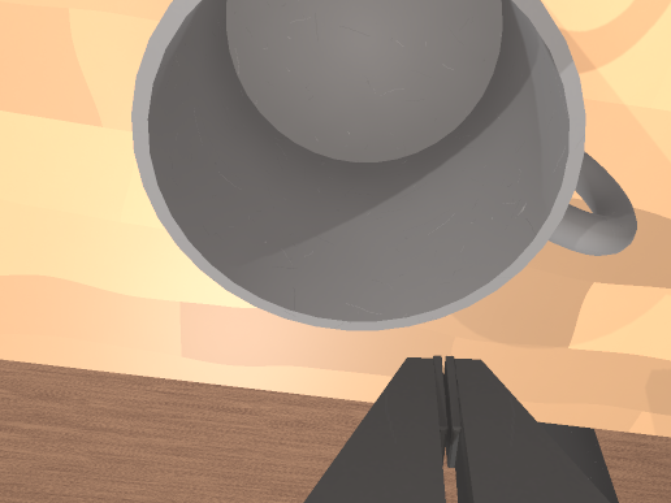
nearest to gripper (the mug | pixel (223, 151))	pixel (223, 151)
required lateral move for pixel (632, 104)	right
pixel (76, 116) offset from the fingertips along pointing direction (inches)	4.6
